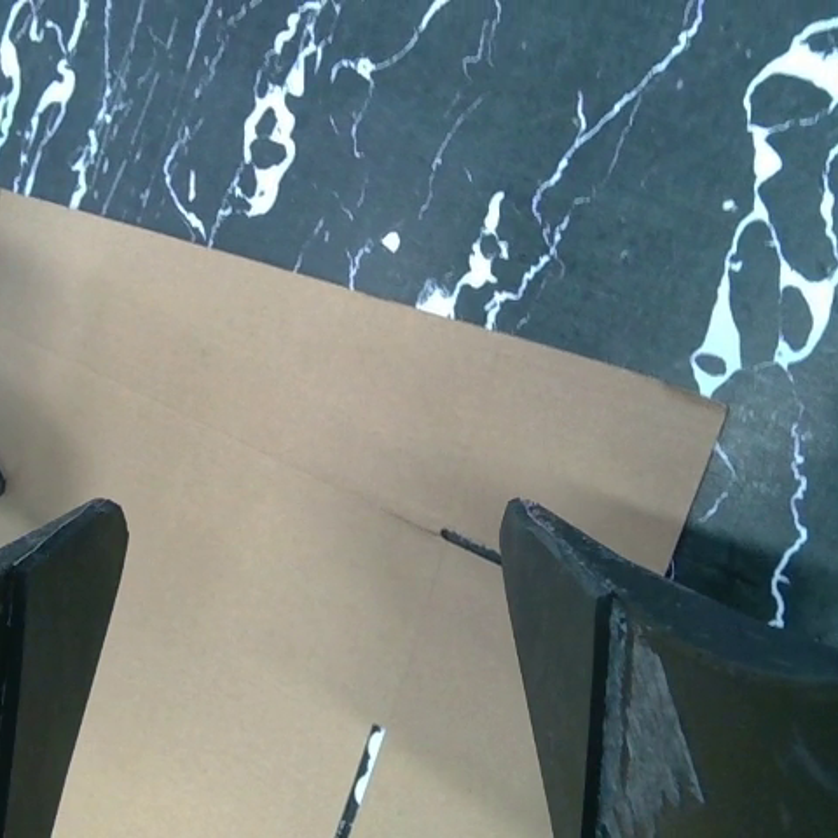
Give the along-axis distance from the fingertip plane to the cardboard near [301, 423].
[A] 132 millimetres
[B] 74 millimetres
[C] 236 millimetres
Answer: B
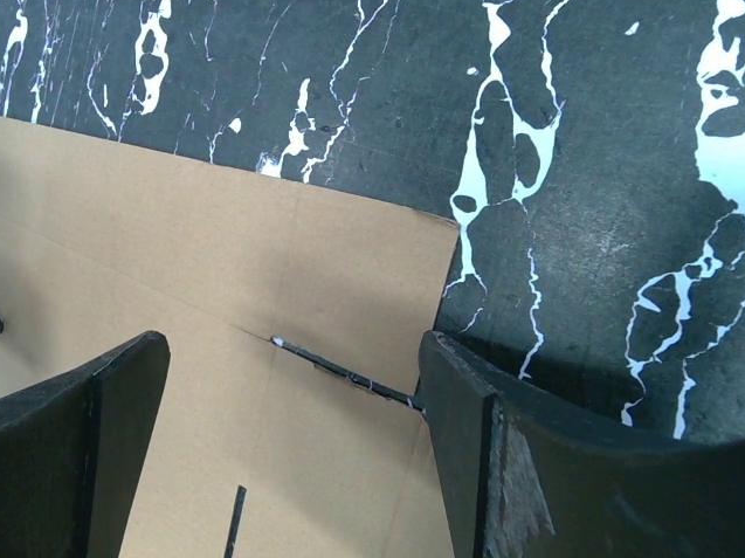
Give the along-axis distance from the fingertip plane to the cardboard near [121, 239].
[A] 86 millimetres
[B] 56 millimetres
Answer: A
